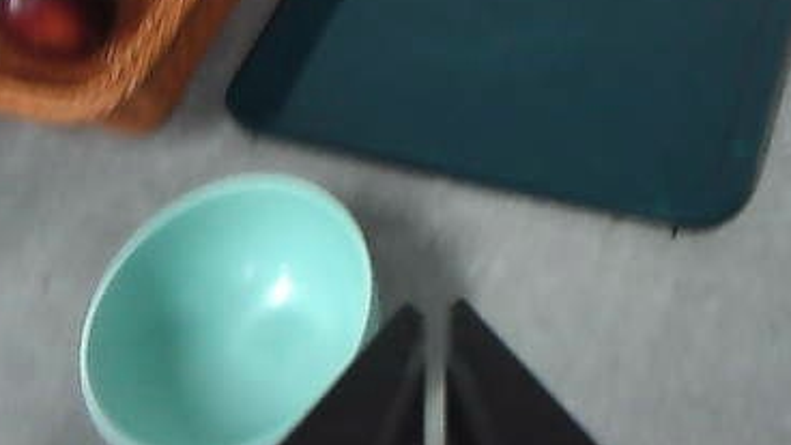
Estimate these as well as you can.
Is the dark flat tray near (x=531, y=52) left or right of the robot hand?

right

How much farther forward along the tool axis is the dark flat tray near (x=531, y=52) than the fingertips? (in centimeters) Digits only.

34.7

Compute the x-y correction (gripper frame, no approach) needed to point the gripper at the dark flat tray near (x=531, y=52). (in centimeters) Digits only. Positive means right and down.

(5.0, 7.7)

